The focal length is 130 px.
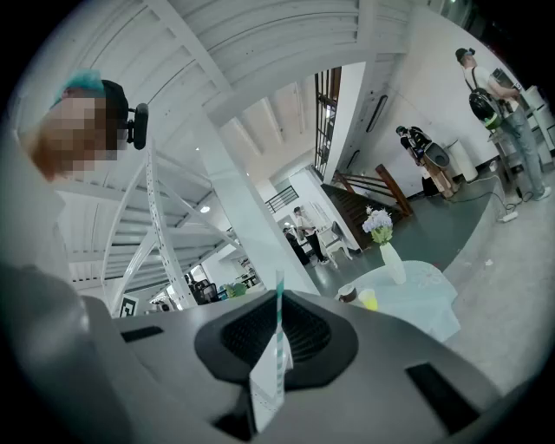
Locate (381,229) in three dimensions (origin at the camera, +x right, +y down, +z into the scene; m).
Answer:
(0.420, 0.021, 0.468)

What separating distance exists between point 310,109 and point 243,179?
6.669 meters

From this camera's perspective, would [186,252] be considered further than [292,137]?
No

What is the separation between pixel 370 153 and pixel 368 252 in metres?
3.384

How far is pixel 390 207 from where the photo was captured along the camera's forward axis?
2.589 metres

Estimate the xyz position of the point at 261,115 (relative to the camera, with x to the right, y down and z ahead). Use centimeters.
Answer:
(-77.9, -452.3, 451.8)

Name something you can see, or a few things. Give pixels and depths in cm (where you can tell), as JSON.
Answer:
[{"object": "green-and-white striped straw", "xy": [279, 300]}, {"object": "cup", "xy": [368, 300], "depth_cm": 43.3}]

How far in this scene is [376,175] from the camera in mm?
3787

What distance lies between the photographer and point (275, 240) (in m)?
0.709

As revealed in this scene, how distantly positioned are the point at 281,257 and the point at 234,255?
5.413m

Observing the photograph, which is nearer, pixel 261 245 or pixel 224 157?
pixel 261 245

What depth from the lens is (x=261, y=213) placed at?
73.7cm

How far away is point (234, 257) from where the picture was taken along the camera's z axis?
5.579m

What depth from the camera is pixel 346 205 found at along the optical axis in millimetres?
3704

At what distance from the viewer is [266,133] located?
5.567m

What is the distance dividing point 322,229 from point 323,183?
370.1 centimetres

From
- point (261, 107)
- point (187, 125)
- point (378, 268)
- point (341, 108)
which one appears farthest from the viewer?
point (261, 107)

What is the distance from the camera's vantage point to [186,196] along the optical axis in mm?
902
